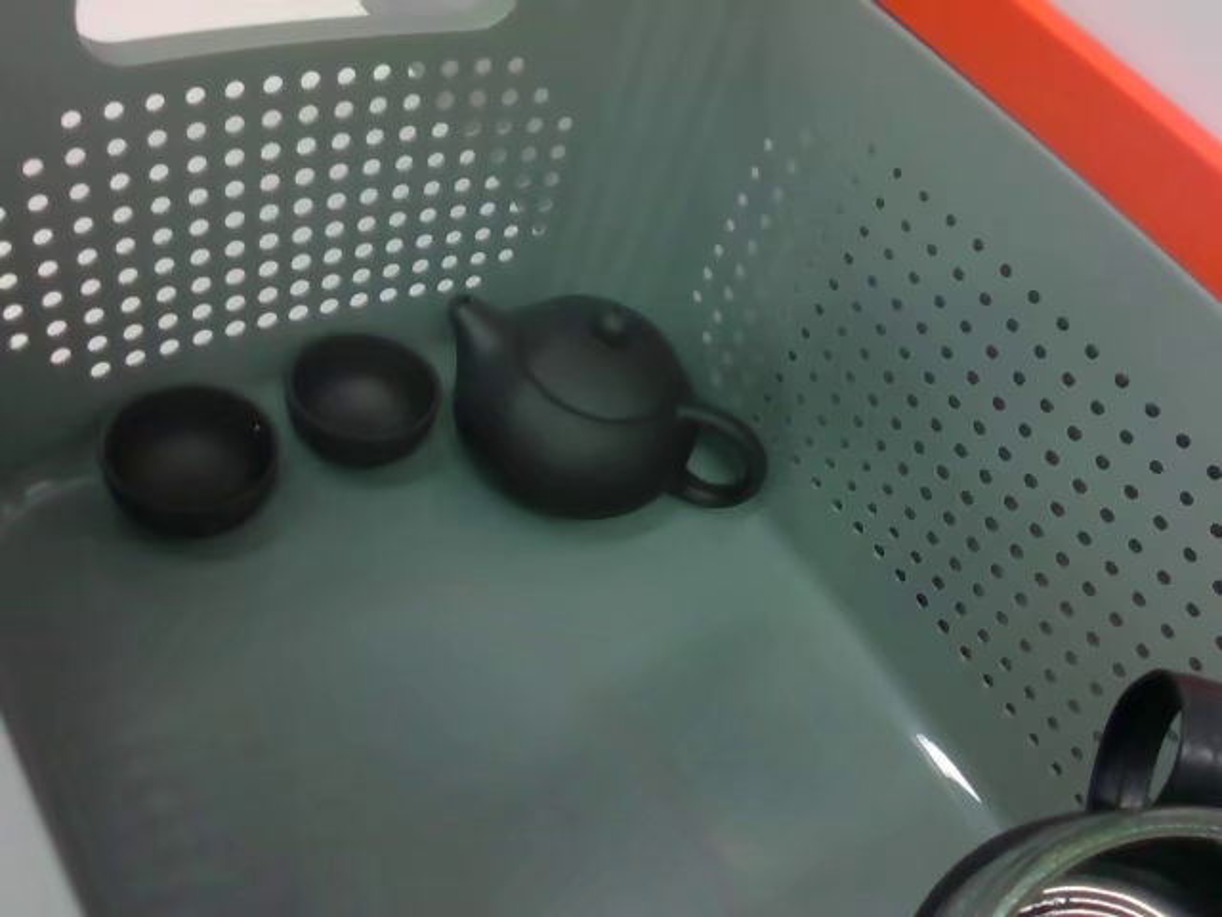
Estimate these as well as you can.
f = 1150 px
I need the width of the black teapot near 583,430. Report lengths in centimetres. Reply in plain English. About 8.6 centimetres across.
